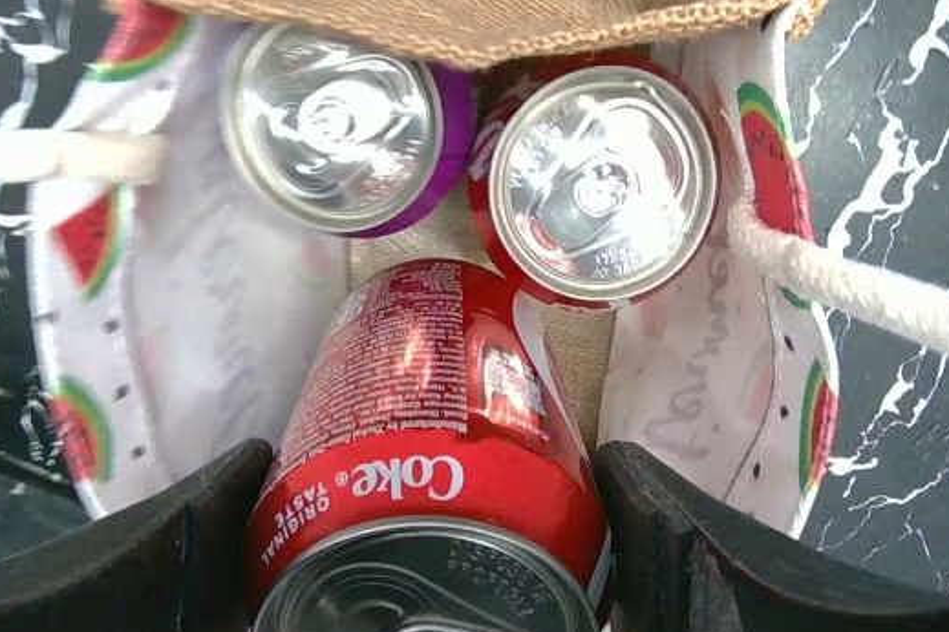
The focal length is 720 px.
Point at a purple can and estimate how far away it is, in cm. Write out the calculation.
Position in the image: (331, 125)
Edge pixels: (222, 104), (460, 172)
Apparent size = sqrt((460 - 222)**2 + (172 - 104)**2) = 248 px
Real size ~ 5.9 cm
Distance from the camera = focal length * real size / apparent size = 720 * 5.9 / 248 = 17.1 cm
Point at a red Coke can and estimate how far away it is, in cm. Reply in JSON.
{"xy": [430, 530], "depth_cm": 10.2}
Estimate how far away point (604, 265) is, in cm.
17.8
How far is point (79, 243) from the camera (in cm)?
16.9
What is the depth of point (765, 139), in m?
0.143
